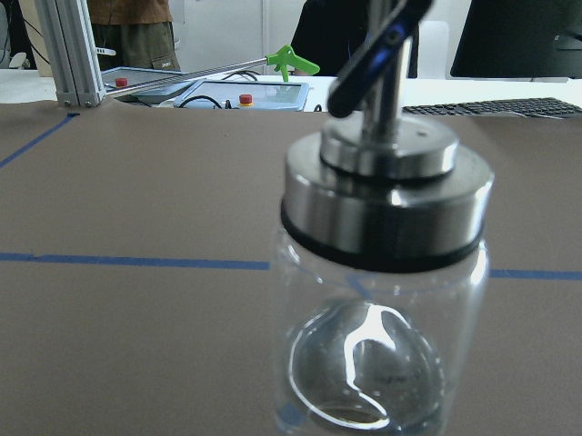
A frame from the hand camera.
Question: Under 0.7 meters from the camera, point column 225, row 187? True or false?
Answer: true

Question: Of point column 34, row 73 and point column 403, row 84, which sits deeper in the scene?
Answer: point column 34, row 73

Question: Can you see whether point column 381, row 146 or point column 563, row 161 is farther from the camera?
Answer: point column 563, row 161

Question: Estimate the distance from the camera to point column 398, row 321. (Unit: metres) Just the number.
Answer: 0.172

